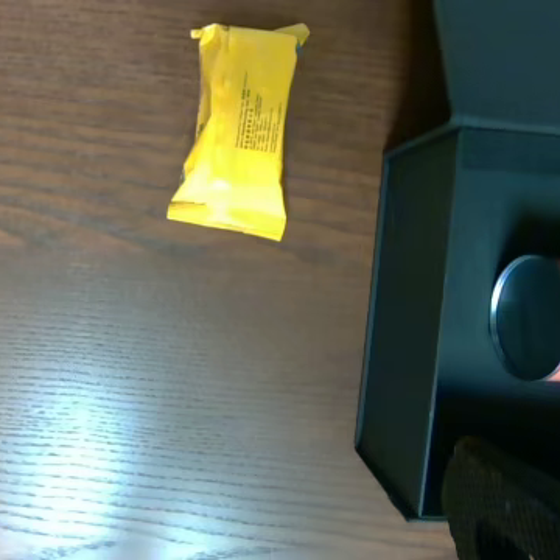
- how far is the long yellow packet at (x=229, y=195) off the gripper centerline, left or right?
- Right: 0.010 meters
- Find the depth of the long yellow packet at (x=229, y=195).
- 0.272 meters
